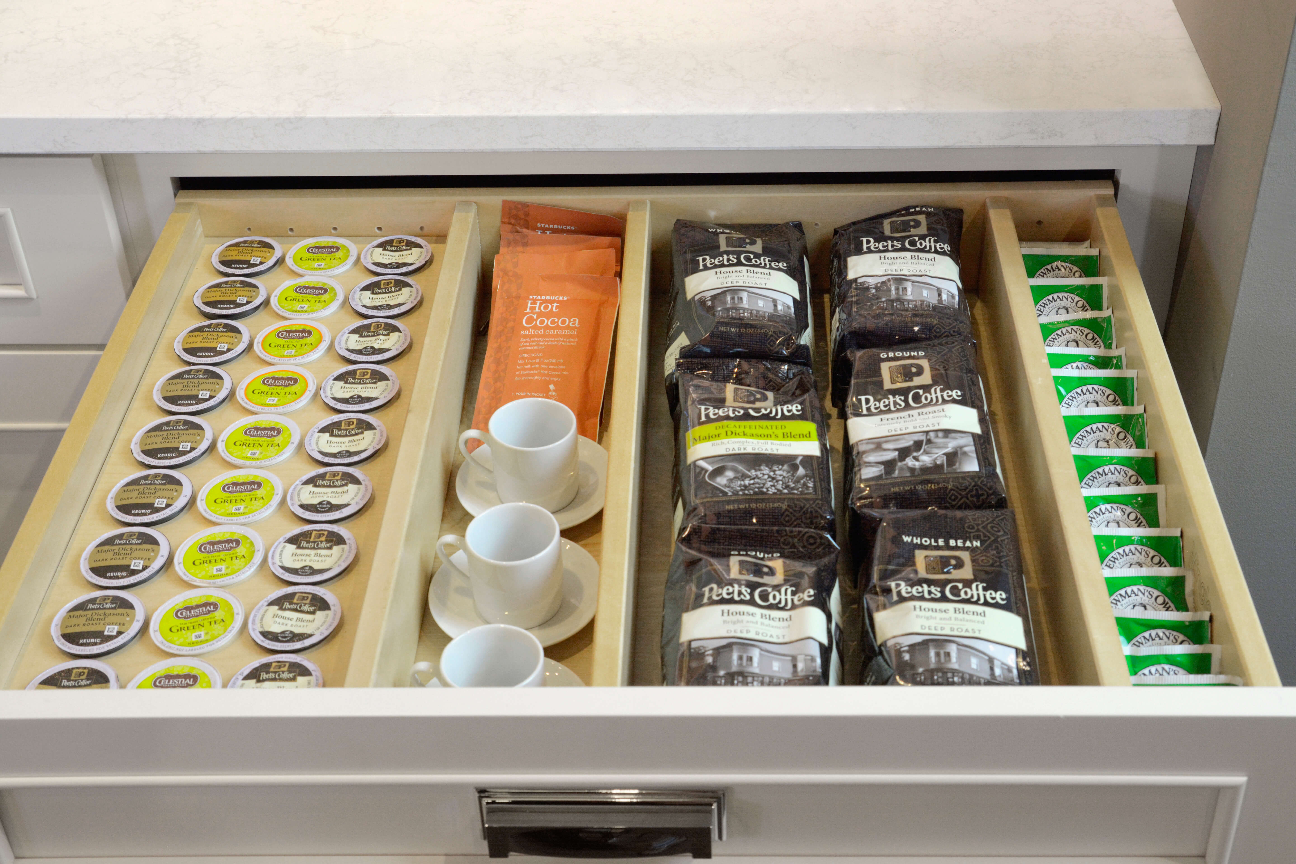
length (the white ceramic coffee cup at (487, 660)) = 0.072 metres
deeper of the bag of coffee at (894, 284) and the white ceramic coffee cup at (487, 660) = The bag of coffee
true width of the french roast coffee bag at (918, 433) = 0.085 metres
real length of the green tea k-cup lid at (197, 622) = 0.053 metres
the white saucer at (548, 632) measured length = 0.098 metres
the bag of coffee at (894, 284) width = 0.108 metres
